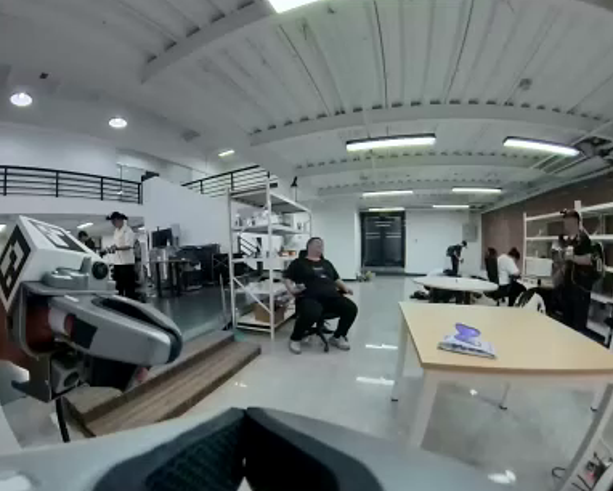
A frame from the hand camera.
how far is pixel (331, 231) from the pack near (469, 342) in real life -> around 6.01m
Ranking the pack near (469, 342) and pixel (358, 201) by distance from the camera, which comes out farther? -> pixel (358, 201)
depth from camera for pixel (451, 159) -> around 4.69m
need distance pixel (358, 201) to pixel (211, 202) -> around 4.30m
Is pixel (183, 406) more in the foreground than pixel (331, 231)? Return a boolean. -> true
